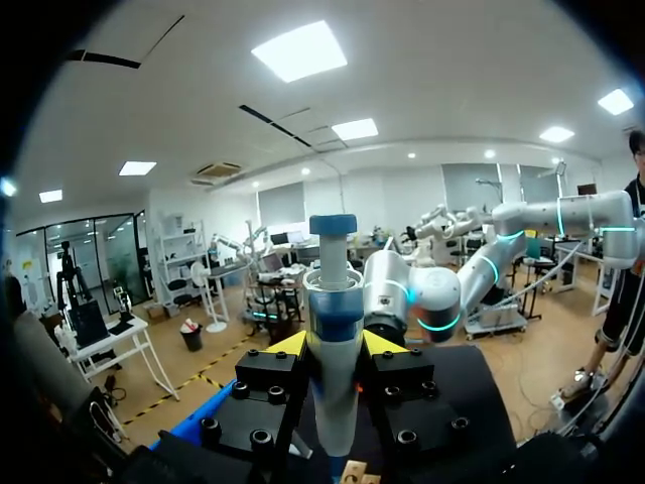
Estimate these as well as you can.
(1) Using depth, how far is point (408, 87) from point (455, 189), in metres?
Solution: 3.673 metres.
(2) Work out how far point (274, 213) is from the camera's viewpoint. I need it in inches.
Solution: 240.6 inches.
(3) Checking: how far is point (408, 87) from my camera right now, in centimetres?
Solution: 163.7 centimetres.
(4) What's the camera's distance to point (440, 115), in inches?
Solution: 86.8 inches.
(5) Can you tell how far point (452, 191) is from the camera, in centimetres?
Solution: 457.4 centimetres.
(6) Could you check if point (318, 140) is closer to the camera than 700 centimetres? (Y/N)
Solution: Y.
